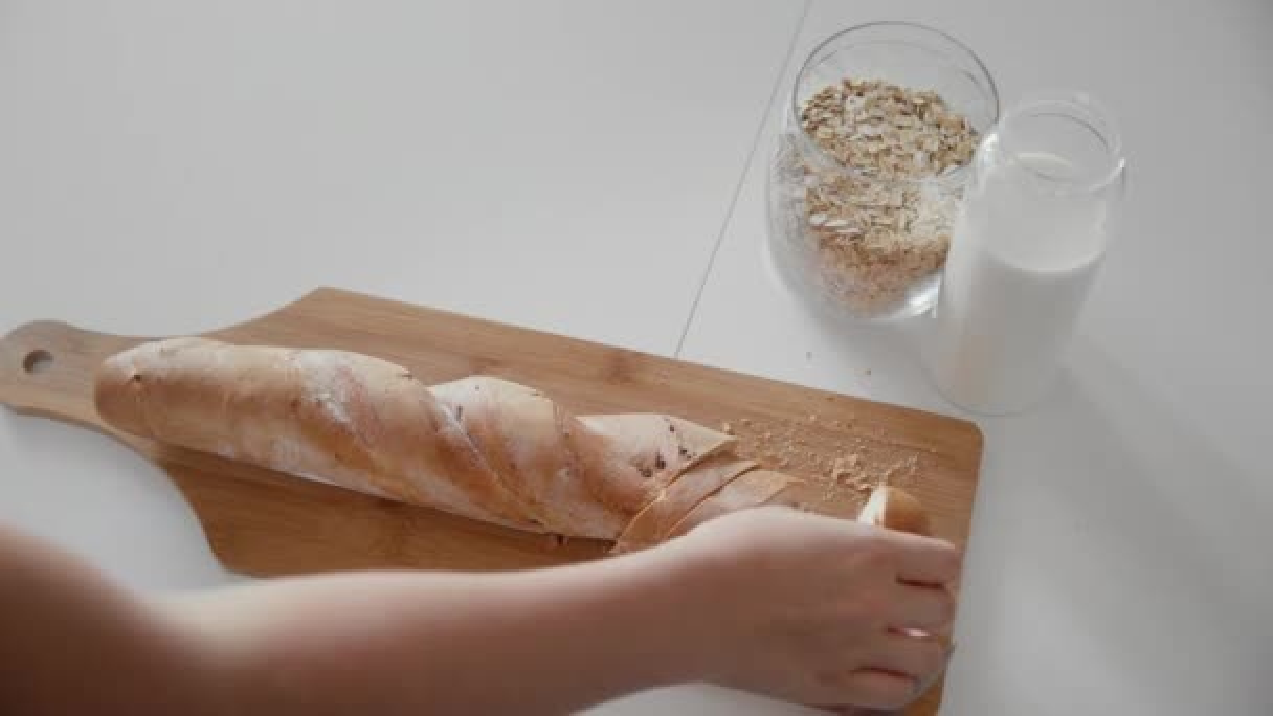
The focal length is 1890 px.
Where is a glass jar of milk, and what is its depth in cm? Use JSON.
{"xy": [1026, 250], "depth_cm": 88.3}
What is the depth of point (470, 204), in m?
1.051
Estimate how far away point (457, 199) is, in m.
1.053
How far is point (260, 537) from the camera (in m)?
0.921
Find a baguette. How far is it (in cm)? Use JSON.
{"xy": [434, 438], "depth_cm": 90.2}
